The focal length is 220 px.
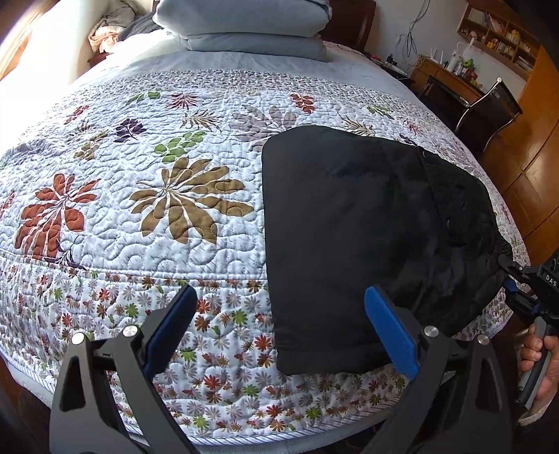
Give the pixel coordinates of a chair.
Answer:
(489, 108)

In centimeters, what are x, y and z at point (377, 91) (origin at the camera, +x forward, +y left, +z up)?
(58.1, -33.5, 48.4)

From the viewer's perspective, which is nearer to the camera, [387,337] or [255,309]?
[387,337]

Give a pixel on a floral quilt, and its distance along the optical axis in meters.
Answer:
[146,196], 0.208 meters

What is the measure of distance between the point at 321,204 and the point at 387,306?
10.6cm

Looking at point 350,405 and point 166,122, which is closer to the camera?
point 350,405

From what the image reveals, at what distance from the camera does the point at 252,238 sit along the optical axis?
8.15 inches

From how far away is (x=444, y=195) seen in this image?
182mm

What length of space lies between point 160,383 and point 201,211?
17.3 cm

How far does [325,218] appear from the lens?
0.169 metres

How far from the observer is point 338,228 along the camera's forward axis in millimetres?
163

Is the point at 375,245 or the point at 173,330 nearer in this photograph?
the point at 173,330

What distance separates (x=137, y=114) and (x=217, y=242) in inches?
13.26

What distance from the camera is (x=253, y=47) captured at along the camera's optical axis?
0.612 meters

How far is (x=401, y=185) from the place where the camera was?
178 millimetres

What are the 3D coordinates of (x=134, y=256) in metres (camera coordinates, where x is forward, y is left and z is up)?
(0.166, 0.137, -0.024)

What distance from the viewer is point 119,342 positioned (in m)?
0.055

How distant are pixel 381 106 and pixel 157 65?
2.460 ft

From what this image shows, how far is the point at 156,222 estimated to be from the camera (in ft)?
0.627
